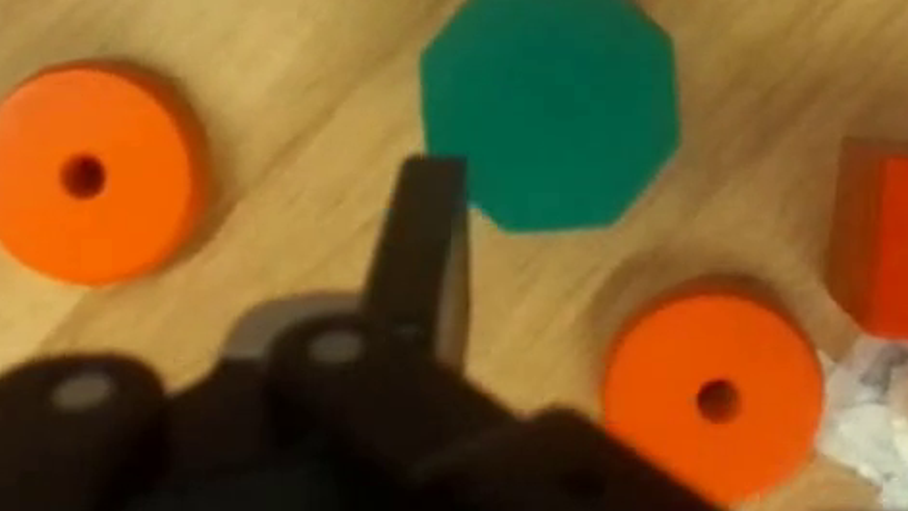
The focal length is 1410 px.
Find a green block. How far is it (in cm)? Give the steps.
Location: (552, 60)
Opposite edges: (422, 111), (676, 93)
Span in the image = sqrt((676 - 422)**2 + (111 - 93)**2) = 255 px
Real span ~ 3.6 cm
Distance = focal length * real span / span in the image = 1410 * 3.6 / 255 = 19.9 cm
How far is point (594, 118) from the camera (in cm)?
20.1
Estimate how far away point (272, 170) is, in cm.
24.1
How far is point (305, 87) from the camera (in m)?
0.241
